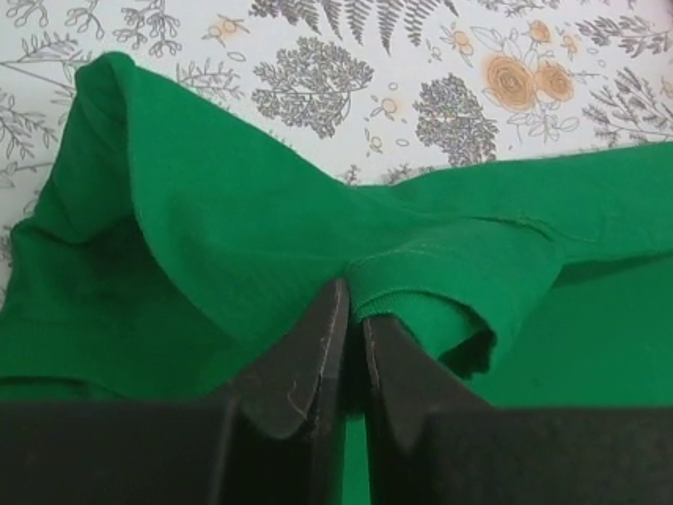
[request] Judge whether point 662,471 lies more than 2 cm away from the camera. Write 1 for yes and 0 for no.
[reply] 1
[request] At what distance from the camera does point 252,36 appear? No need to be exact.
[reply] 32 cm
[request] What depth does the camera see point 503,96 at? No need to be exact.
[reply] 38 cm
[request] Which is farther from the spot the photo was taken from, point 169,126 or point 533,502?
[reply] point 169,126
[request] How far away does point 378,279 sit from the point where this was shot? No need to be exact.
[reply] 15 cm
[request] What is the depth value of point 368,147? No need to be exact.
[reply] 33 cm
